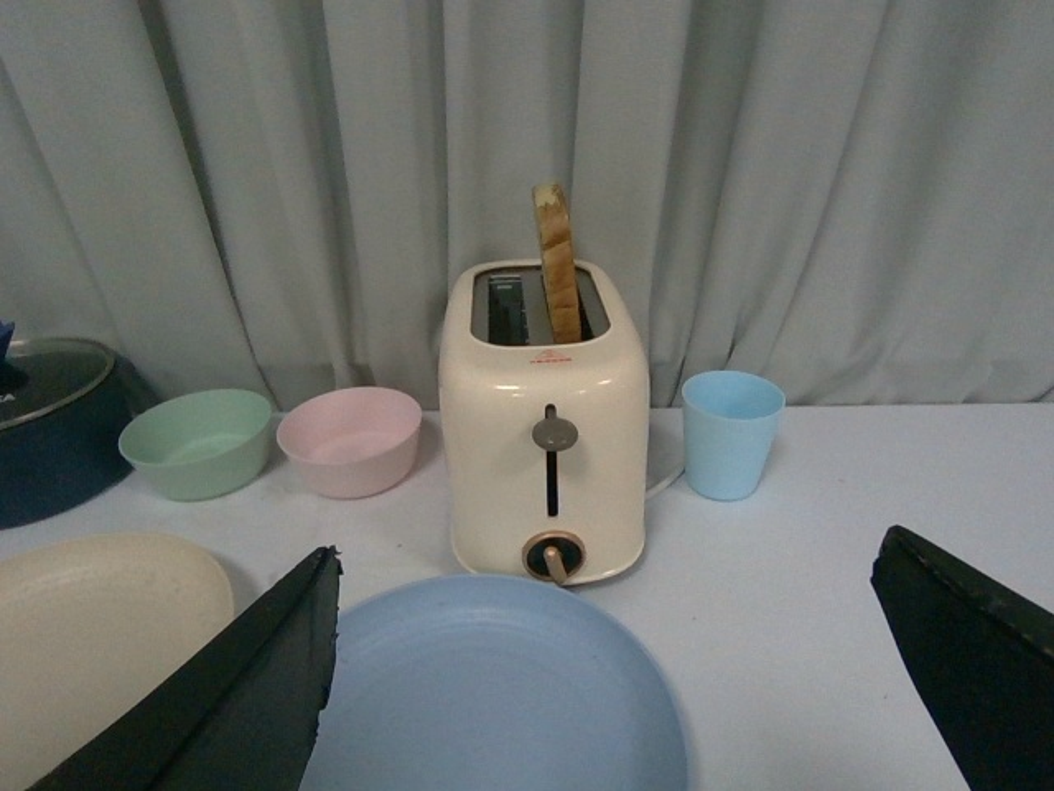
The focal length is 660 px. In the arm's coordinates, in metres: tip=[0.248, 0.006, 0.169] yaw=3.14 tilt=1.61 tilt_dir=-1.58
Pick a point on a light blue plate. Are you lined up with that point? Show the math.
Light blue plate: at (493, 694)
Spot straight below the gripper: below the picture
Offset right in the picture ≈ -0.034 m
Offset up in the picture ≈ 0.169 m
Picture right, in the arm's axes = (cos(yaw), sin(yaw)) = (cos(3.14), sin(3.14)) = (-1.000, 0.002)
Picture up, in the arm's axes = (-sin(yaw), cos(yaw)) = (-0.002, -1.000)
Move = offset right × picture right + offset up × picture up = -0.034 × (-1.000, 0.002) + 0.169 × (-0.002, -1.000) = (0.034, -0.169) m
New position = tip + move = (0.248, 0.006) + (0.034, -0.169) = (0.282, -0.163) m
Distance to move = √(0.034² + (-0.169)²) = 0.172 m
Lined up (within 0.02 m)? 0.172 ≥ 0.02, so no
